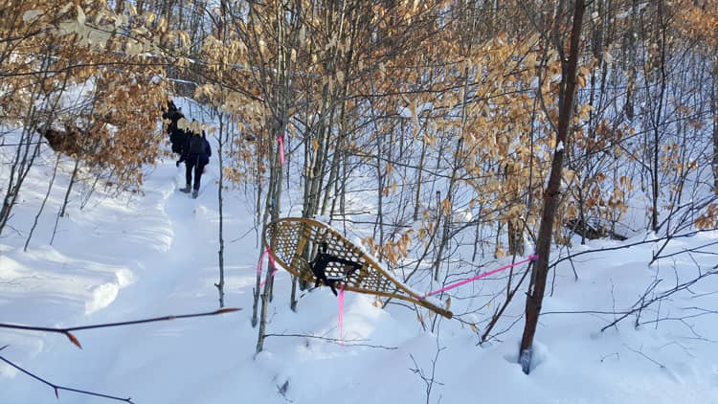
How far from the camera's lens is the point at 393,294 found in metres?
2.14

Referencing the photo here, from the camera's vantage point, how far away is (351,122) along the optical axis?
15.0ft

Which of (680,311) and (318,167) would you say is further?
(318,167)

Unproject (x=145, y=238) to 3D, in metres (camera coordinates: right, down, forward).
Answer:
(-2.78, 0.48, 5.96)

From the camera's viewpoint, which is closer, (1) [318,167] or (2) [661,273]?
(2) [661,273]

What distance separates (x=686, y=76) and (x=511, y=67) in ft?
32.8

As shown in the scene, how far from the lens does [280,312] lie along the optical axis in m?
3.74

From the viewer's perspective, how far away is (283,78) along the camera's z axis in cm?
302

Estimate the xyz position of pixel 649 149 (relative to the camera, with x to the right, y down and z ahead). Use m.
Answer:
(3.77, -0.68, 5.94)

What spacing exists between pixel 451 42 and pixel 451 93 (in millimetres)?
909

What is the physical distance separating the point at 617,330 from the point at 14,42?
454 centimetres

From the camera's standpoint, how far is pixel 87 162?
7.09 metres

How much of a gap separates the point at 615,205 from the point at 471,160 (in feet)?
8.68

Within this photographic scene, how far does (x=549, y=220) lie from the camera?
2.11m

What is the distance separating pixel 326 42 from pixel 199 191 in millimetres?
6326

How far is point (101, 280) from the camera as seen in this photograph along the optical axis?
4.57 m

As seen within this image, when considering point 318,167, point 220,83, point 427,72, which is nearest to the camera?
point 220,83

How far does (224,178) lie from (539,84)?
7.85 meters

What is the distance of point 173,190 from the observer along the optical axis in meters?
9.05

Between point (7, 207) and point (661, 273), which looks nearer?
point (661, 273)

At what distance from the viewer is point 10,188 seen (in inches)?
172

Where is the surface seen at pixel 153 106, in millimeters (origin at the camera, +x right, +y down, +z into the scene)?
(-3140, -1456, 6996)

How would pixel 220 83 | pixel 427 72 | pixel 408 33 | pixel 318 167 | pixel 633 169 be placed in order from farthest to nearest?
pixel 633 169, pixel 427 72, pixel 408 33, pixel 318 167, pixel 220 83
